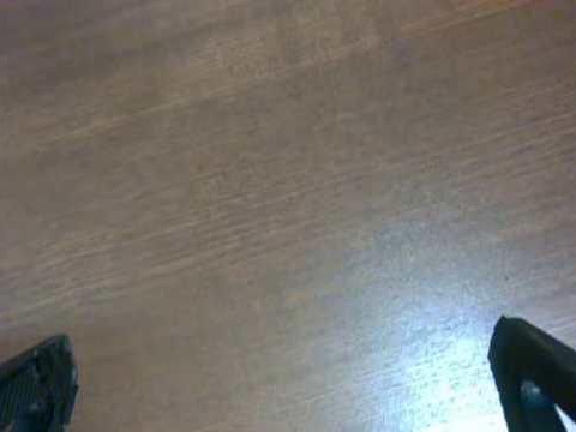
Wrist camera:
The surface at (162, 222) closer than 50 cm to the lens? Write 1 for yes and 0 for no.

1

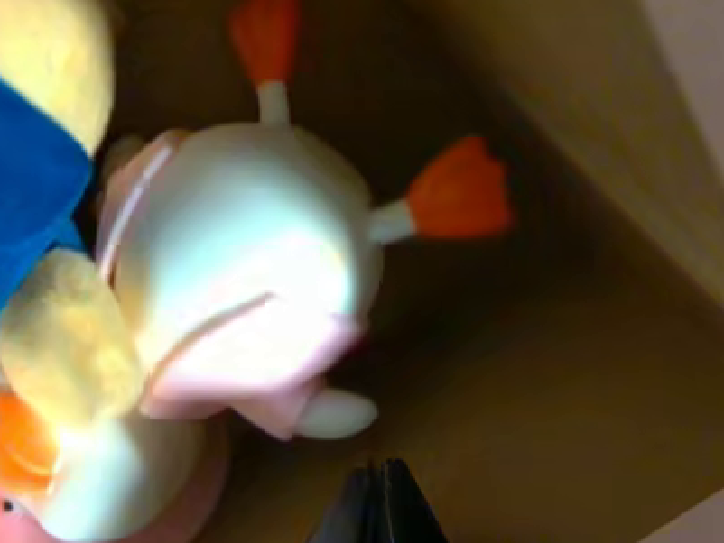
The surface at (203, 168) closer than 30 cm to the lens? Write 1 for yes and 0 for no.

1

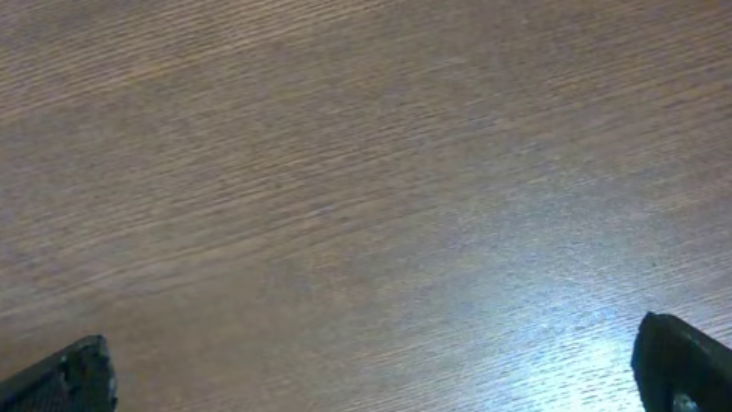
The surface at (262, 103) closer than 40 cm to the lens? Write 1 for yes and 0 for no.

1

